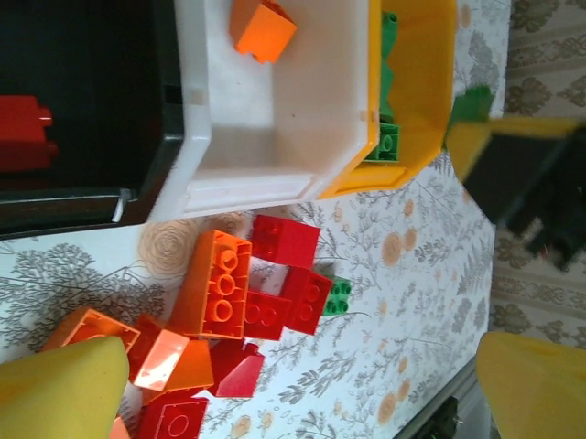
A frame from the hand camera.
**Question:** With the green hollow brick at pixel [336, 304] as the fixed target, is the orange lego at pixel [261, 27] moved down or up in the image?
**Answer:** down

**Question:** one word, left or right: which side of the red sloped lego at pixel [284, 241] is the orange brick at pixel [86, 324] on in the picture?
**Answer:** left

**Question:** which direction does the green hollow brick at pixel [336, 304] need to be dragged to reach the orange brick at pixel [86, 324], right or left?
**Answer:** left

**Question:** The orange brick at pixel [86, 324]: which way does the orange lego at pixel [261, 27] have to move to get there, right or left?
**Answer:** left

